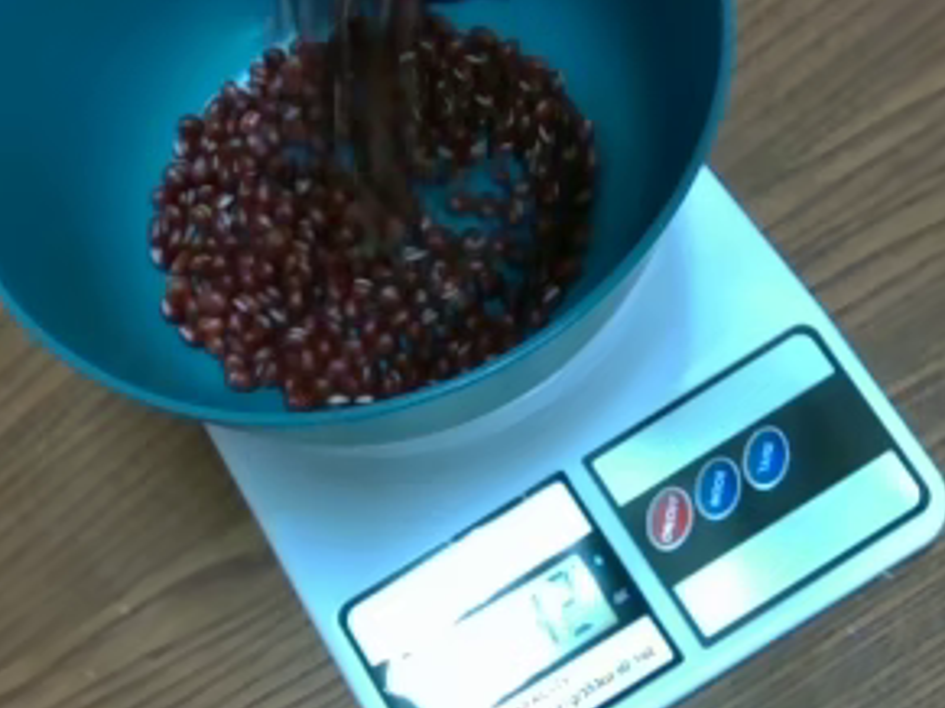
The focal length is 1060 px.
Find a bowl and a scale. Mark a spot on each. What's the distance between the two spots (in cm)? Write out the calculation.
Bowl: at (121, 4), depth ≈ 26.2 cm
Scale: at (547, 560), depth ≈ 26.4 cm
Difference in the image plane ≈ 17.4 cm
Depth difference = 26.4 − 26.2 = 0.2 cm
Distance = √(difference in the image plane² + depth difference²) = √(17.4² + 0.2²) = 17.4 cm
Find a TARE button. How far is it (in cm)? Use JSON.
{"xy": [764, 453], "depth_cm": 26.4}
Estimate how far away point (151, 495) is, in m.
0.306
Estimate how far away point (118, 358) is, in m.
0.231
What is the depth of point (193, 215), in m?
0.274
